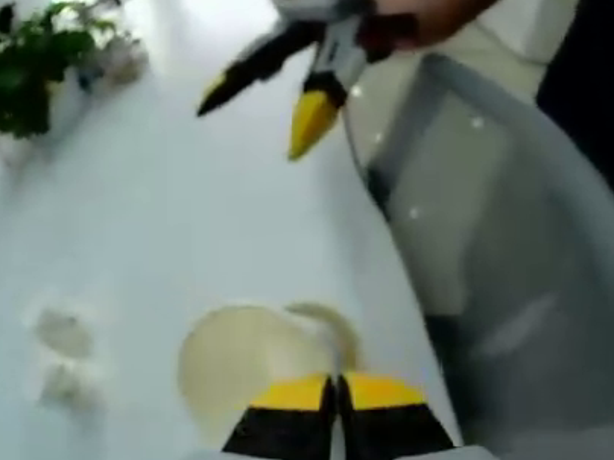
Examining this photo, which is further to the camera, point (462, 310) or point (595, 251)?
point (462, 310)

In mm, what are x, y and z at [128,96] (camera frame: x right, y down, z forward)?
(-380, -281, 567)

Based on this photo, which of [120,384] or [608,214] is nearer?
[608,214]

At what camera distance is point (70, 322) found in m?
0.272

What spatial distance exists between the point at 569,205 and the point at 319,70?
20.1cm

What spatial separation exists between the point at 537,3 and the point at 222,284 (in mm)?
2332

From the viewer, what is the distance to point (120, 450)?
0.766 ft

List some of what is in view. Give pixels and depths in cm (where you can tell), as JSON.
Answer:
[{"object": "potted plant", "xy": [37, 61]}, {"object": "white paper cup", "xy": [248, 365], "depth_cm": 11.0}, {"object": "grey chair", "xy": [523, 274], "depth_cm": 21.7}]

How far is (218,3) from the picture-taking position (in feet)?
2.681

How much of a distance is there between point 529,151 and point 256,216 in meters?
0.276

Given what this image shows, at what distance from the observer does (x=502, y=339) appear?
0.228 meters

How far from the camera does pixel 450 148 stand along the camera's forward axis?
0.280 meters

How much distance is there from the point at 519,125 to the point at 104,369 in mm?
462

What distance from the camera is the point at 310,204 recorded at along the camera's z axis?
0.352 metres

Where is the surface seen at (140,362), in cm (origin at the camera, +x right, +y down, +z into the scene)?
(-17.4, 13.4, 28.3)

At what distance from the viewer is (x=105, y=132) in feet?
1.671

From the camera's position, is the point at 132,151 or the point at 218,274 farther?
the point at 132,151

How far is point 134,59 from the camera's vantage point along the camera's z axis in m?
0.585
